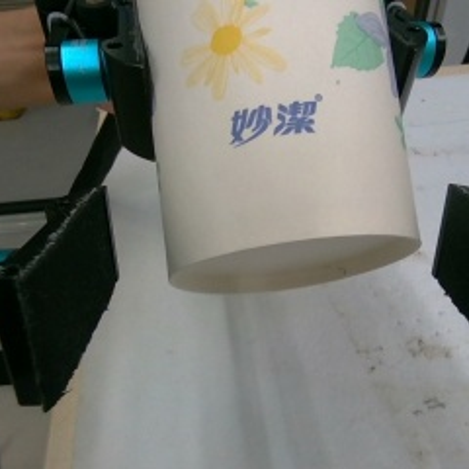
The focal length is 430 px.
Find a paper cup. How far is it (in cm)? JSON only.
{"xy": [286, 184], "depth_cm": 7.3}
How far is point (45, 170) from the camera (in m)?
1.637
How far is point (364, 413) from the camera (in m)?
0.193
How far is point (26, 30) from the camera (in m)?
0.240
